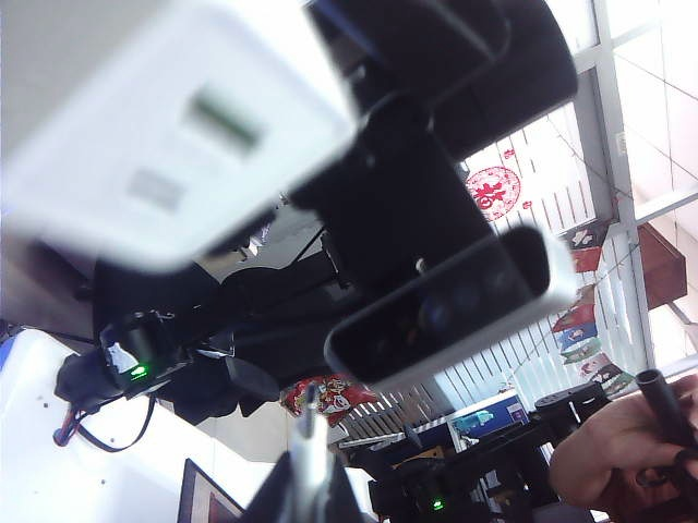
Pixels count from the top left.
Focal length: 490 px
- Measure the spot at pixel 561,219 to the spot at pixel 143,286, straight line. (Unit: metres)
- 1.90 meters
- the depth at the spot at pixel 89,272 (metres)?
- 1.67 meters
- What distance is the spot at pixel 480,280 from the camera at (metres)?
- 0.14 meters
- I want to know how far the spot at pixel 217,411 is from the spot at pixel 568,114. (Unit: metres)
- 1.75 meters
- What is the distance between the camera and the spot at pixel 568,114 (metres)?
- 2.04 meters
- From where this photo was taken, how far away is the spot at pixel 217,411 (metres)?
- 1.34 meters
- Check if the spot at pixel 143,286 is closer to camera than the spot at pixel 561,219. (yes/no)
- yes
